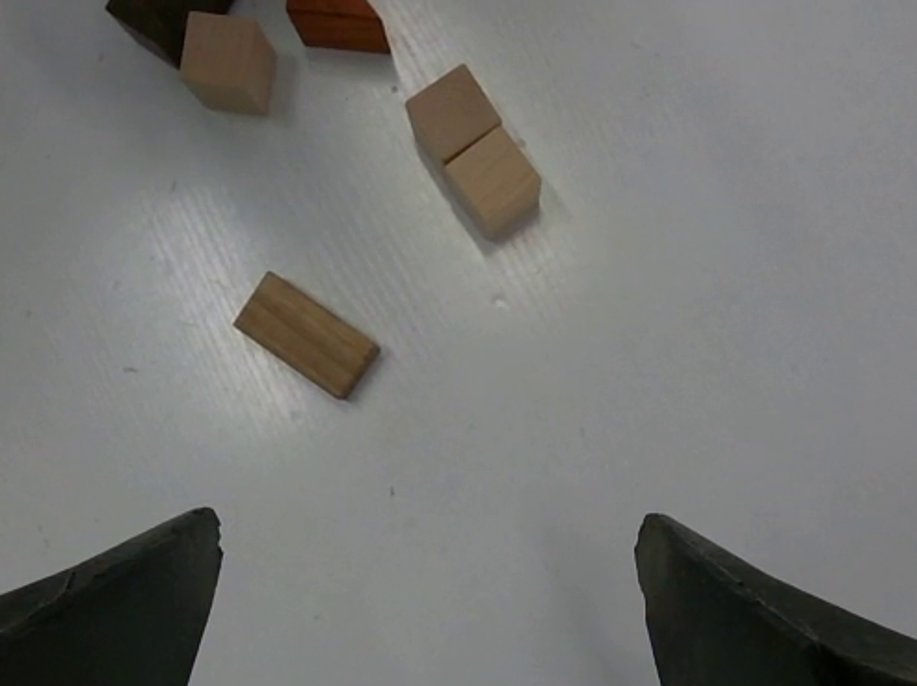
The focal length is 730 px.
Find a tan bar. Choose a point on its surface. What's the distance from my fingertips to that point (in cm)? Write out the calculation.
Where the fingertips would meet: pixel (425, 529), depth ≈ 14.9 cm
Tan bar: pixel (309, 331), depth ≈ 32.3 cm
Forward = object depth − fingertip depth = 32.3 − 14.9 = 17.4 cm
Right of the fingertips ≈ -5.7 cm
Down from the fingertips ≈ -6.6 cm
Distance = √(forward² + right² + down²) = √(17.4² + (-5.7)² + (-6.6)²) = 19.5 cm
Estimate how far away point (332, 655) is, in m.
0.339
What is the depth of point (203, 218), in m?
0.340
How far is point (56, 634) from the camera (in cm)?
9.0
